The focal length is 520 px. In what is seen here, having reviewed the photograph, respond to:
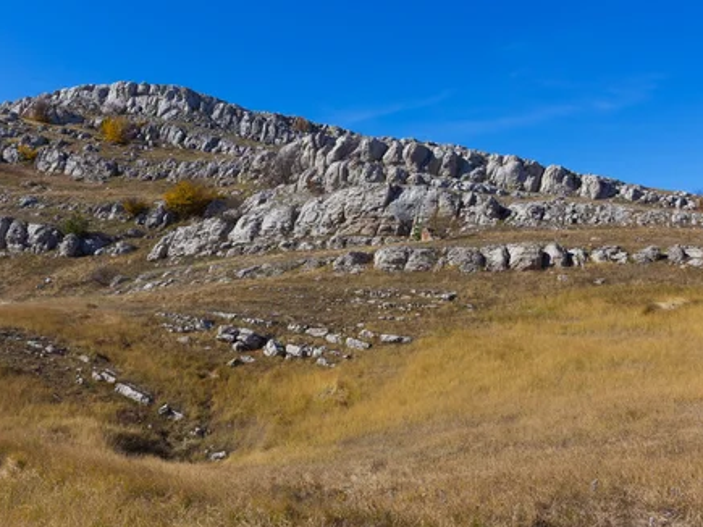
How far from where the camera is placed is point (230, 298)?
32180 millimetres

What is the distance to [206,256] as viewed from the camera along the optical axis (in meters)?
51.6

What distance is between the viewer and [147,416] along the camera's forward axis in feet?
63.2

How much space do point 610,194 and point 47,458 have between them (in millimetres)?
69727

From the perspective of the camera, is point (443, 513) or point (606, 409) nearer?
point (443, 513)

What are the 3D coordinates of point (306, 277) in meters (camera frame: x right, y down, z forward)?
(-3.17, 0.97, 36.85)

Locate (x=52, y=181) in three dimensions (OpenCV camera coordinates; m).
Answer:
(-45.27, -12.37, 80.49)

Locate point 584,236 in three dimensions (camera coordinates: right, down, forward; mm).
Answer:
(18635, -2134, 41053)

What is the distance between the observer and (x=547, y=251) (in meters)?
36.4

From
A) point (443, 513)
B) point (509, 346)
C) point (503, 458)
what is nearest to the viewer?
point (443, 513)

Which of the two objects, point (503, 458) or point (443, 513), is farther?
point (503, 458)

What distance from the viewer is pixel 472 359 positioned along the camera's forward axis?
21499 millimetres

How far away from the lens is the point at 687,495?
6.09m

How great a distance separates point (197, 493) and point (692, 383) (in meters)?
14.7

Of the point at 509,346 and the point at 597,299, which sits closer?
the point at 509,346

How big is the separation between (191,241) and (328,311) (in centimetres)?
3045

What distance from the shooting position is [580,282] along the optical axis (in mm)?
32095

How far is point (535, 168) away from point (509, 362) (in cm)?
6048

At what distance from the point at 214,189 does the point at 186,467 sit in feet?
214

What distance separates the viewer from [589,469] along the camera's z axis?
25.2 ft

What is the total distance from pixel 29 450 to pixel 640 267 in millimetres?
34459

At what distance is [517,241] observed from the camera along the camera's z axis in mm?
39814

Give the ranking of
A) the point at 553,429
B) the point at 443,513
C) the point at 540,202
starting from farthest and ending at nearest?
the point at 540,202 > the point at 553,429 > the point at 443,513
